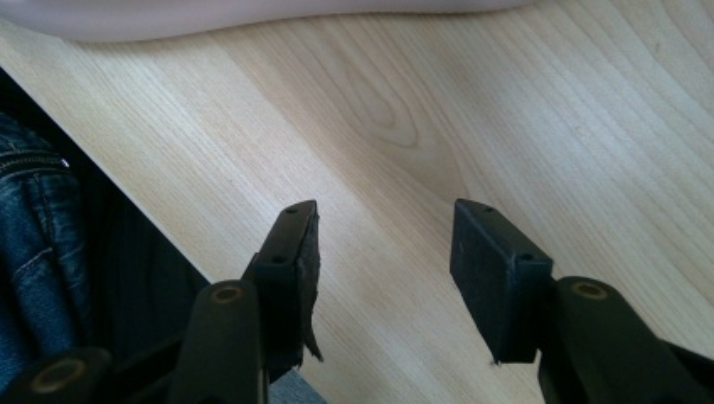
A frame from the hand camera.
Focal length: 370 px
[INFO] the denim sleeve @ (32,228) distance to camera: 22.6 cm.
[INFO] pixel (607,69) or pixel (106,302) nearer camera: Pixel (607,69).
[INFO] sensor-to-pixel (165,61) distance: 16.4 cm.
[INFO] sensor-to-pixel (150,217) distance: 17.5 cm.
